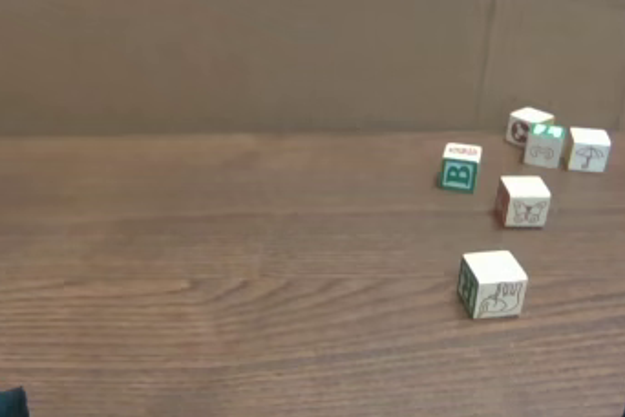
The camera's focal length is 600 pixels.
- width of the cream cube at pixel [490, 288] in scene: 3.8 centimetres
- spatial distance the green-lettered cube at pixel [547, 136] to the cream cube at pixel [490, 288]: 24.0 centimetres
